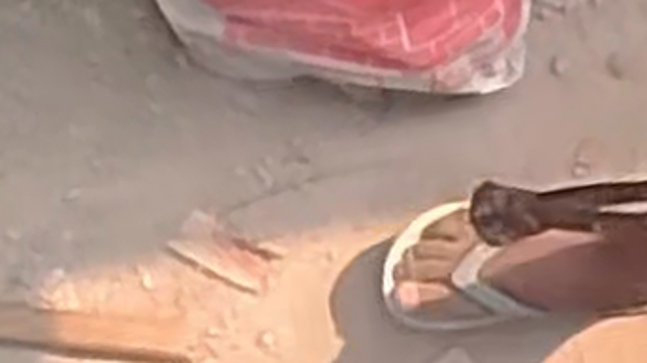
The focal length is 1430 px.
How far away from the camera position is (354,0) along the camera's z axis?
117.6cm

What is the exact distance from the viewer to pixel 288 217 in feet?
4.293

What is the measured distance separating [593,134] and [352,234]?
24.2cm

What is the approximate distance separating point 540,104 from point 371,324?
262 millimetres

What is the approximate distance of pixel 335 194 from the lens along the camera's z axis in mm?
1315

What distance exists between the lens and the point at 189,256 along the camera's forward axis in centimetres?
129.4

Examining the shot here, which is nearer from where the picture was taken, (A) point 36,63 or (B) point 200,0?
(B) point 200,0

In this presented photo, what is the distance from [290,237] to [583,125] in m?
0.291

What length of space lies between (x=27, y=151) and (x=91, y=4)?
0.527 feet

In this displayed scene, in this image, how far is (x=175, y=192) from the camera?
4.319 ft

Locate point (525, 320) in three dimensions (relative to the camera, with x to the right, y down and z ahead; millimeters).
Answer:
(175, 121, 1254)

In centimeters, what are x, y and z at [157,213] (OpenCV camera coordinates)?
(-15.4, 3.0, 131.2)

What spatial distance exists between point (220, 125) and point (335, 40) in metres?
0.166

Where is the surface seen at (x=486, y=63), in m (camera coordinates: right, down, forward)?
(0.145, -0.106, 1.288)

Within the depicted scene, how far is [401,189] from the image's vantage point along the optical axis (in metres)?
1.324

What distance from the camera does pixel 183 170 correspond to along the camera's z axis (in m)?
1.324

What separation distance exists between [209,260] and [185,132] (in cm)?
12.9

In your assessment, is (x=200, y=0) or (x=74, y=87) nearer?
(x=200, y=0)

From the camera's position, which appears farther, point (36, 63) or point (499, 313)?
point (36, 63)

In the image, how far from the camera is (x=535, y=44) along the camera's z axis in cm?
137.1

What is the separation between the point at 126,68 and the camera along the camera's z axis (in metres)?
1.357
